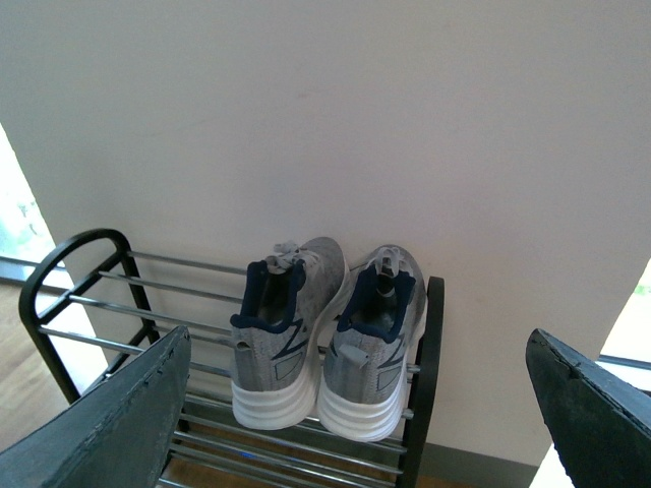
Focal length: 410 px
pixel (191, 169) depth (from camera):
0.57 m
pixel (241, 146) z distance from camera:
0.53 m
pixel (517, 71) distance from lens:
0.41 m
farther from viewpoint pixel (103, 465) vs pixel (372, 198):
pixel (372, 198)
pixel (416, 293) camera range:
0.43 m
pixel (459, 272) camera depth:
0.55 m
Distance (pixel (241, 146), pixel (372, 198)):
0.18 m
